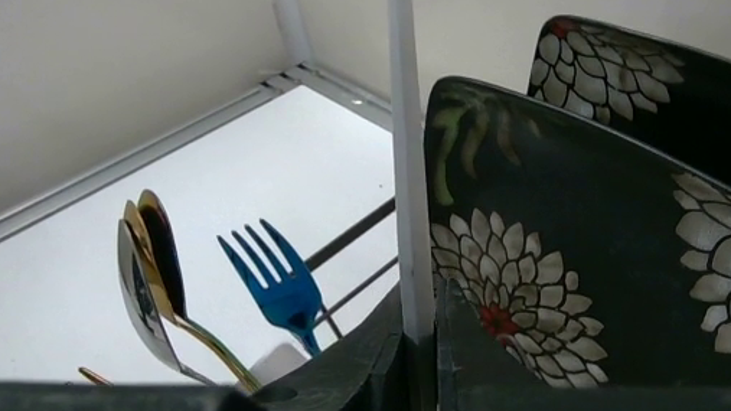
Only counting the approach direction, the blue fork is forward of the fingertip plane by 4cm.
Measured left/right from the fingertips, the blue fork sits 6cm to the left.
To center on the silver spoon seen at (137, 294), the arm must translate left.
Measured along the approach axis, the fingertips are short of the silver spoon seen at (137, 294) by 3cm.
